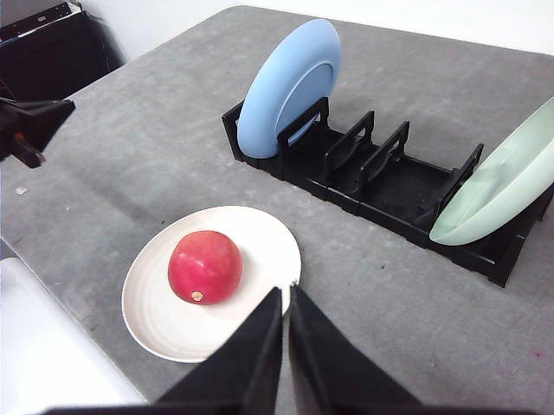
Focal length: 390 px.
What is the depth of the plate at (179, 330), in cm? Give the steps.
True span ~ 20.3 cm
Edges: (127, 327), (289, 232)
Span in pixels = sqrt((289 - 127)**2 + (327 - 232)**2) = 188 px
Distance from the camera = focal length * true span / span in pixels = 390 * 20.3 / 188 = 42.1 cm
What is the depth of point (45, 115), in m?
0.409
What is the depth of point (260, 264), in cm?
46.2
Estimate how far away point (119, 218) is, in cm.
56.1
